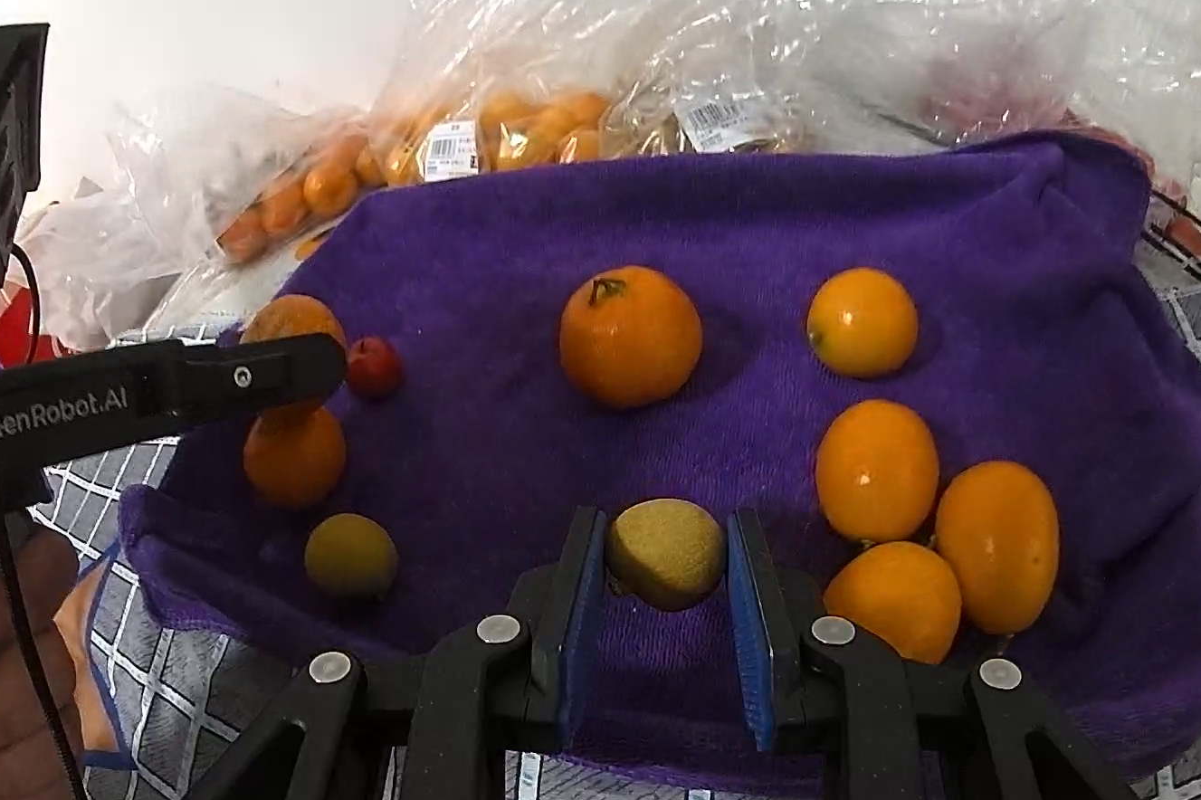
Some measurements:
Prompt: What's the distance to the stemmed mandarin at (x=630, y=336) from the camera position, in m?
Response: It's 0.156 metres away.

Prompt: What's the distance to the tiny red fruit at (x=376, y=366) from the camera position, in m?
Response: It's 0.190 metres away.

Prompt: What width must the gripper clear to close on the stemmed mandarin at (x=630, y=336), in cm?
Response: I'd put it at 4.2 centimetres.

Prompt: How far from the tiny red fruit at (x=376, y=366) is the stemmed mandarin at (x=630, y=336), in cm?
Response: I get 10.5 centimetres.

